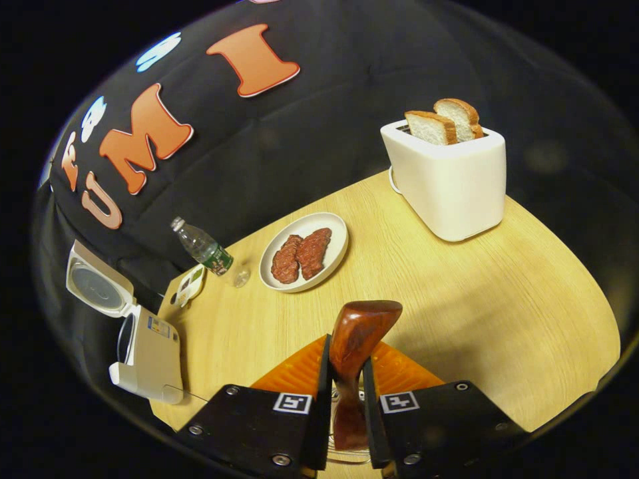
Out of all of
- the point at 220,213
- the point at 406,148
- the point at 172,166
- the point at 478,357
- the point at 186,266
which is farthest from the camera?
the point at 186,266

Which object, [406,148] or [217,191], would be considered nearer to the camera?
[406,148]

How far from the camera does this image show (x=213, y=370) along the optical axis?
0.316 m

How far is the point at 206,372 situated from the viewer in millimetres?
320

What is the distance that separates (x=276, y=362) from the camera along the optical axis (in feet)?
0.906

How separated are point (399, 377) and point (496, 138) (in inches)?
10.51

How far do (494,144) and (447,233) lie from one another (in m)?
0.153

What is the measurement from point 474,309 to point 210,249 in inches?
18.51

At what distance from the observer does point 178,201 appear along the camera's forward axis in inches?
21.98

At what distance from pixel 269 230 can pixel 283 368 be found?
53.0 centimetres

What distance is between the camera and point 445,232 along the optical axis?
0.838 ft

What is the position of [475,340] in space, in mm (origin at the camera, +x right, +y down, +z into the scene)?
(168, 129, 163)

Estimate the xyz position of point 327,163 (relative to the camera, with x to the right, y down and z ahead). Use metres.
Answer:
(0.018, -0.227, 0.529)

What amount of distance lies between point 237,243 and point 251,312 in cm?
32.5

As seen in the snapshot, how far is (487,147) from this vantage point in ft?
0.502

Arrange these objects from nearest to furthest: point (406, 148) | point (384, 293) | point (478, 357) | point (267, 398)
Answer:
point (267, 398) < point (478, 357) < point (406, 148) < point (384, 293)

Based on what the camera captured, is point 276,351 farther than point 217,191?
No

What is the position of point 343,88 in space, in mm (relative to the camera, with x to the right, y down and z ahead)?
(42, -406, 380)

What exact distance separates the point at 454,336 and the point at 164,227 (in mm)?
861

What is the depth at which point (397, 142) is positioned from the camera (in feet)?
0.854

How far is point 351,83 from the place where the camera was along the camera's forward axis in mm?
371

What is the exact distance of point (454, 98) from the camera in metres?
0.357
